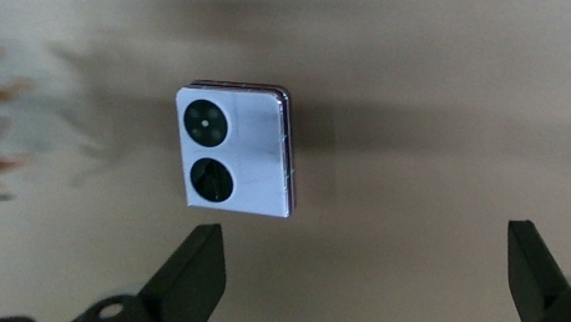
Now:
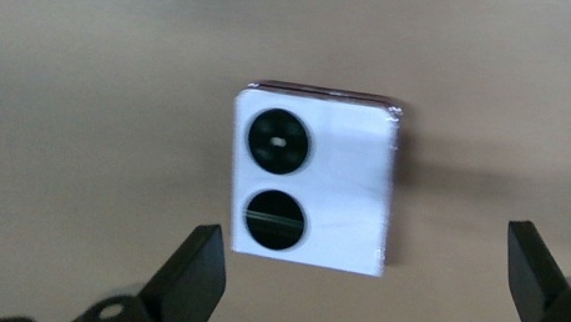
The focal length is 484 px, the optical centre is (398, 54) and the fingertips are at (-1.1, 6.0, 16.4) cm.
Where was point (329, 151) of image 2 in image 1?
[240, 128]
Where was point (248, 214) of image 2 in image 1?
[193, 177]
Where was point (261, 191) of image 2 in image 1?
[199, 159]
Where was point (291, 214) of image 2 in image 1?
[221, 175]
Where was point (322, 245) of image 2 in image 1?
[245, 196]
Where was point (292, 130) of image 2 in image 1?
[213, 114]
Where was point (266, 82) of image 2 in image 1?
[196, 82]
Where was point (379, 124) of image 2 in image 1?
[272, 106]
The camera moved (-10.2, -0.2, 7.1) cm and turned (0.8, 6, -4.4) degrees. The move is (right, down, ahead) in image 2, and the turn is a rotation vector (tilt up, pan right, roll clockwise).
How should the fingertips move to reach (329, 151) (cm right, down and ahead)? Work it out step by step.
Match in image 1: (240, 128)
Lens distortion: small
With the camera's turn undone = (240, 128) rotated by (-0.8, -6, 4.4) degrees = (176, 123)
Disparity in x = 176 - 329 = -153 px
Pixels from centre = 176 - 398 = -222 px
Depth = (focal length · move right - pixels from centre · move ahead) / disparity = (484 · (-10.2) - (-222) · 7.1) / (-153) = (-4936.8 - (-1576.2)) / (-153) = -3360.6 / (-153) = 22.0 cm
Right of the camera = (x - centre x) · depth / focal length = (329 - 398) · 22.0 / 484 = -3.1 cm
Down from the camera = (y - centre y) · depth / focal length = (151 - 54) · 22.0 / 484 = 4.4 cm
Offset = (right, down, depth) - fingertips = (-3.1, 4.4, 22.0) - (-1.1, 6.0, 16.4) = (-2.0, -1.6, 5.6) cm
Would the fingertips close on that exact spot? no
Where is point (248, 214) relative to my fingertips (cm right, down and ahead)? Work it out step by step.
Match in image 1: (193, 177)
Lens distortion: small
With the camera's turn undone = (193, 177) rotated by (-0.8, -6, 4.4) degrees = (120, 172)
Disparity in x = 120 - 248 = -128 px
Pixels from centre = 120 - 398 = -278 px
Depth = (focal length · move right - pixels from centre · move ahead) / disparity = (484 · (-10.2) - (-278) · 7.1) / (-128) = (-4936.8 - (-1973.8)) / (-128) = -2963 / (-128) = 23.1 cm
Right of the camera = (x - centre x) · depth / focal length = (248 - 398) · 23.1 / 484 = -7.2 cm
Down from the camera = (y - centre y) · depth / focal length = (214 - 54) · 23.1 / 484 = 7.6 cm
Offset = (right, down, depth) - fingertips = (-7.2, 7.6, 23.1) - (-1.1, 6.0, 16.4) = (-6.1, 1.6, 6.7) cm
Would the fingertips close on that exact spot? no
